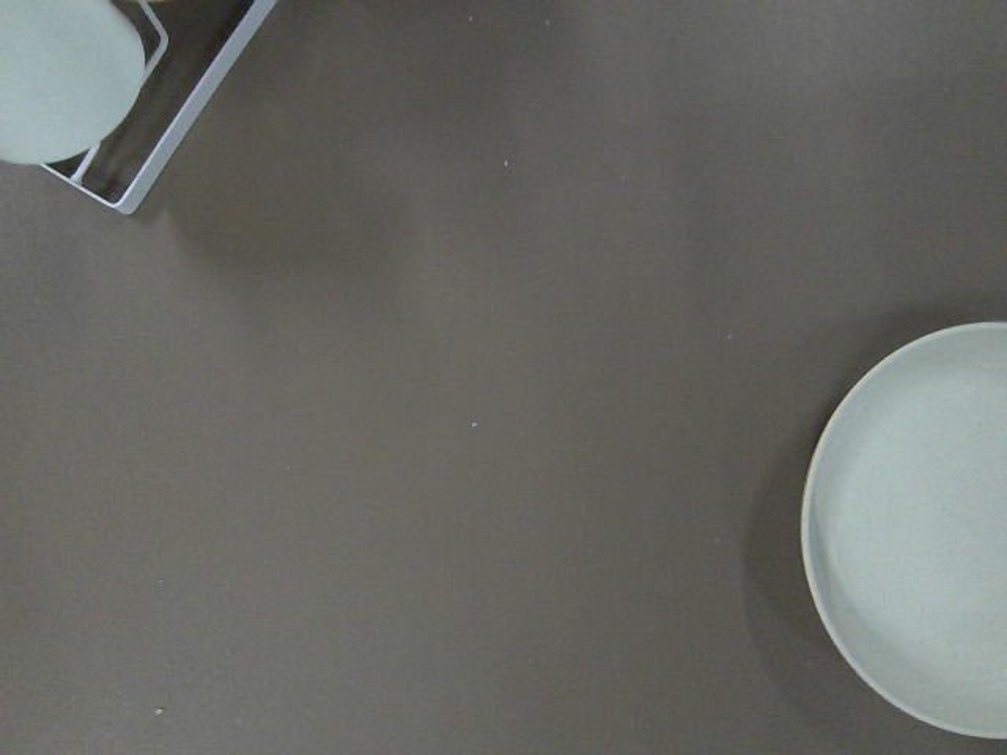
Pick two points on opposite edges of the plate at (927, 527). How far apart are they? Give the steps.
Physical span ≈ 17.8 cm
Edge pixels: (903, 346), (903, 711)
Span in the image = 711 - 346 = 365 px
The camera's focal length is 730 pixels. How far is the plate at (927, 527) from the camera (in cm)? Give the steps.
Distance from the camera = focal length * physical span / span in the image = 730 * 17.8 / 365 = 35.6 cm
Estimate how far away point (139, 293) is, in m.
0.35
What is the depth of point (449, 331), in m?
0.35
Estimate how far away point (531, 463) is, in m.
0.35
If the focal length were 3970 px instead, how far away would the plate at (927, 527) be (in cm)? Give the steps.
Distance from the camera = focal length * physical span / span in the image = 3970 * 17.8 / 365 = 193.6 cm
